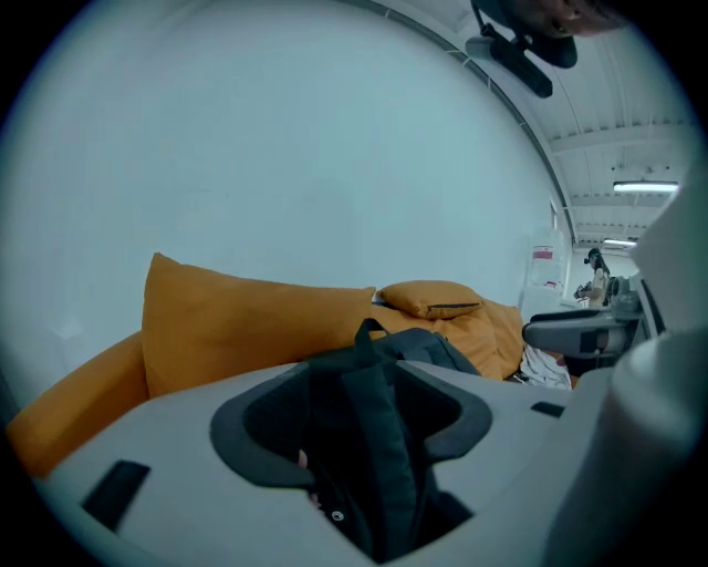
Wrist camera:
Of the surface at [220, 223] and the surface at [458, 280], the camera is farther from the surface at [458, 280].
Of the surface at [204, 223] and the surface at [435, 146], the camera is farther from the surface at [435, 146].
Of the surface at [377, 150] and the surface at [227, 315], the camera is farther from the surface at [377, 150].
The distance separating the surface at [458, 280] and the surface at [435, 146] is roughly 604 mm.
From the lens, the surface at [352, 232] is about 496 mm away.
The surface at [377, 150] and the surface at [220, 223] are 545 mm apart.
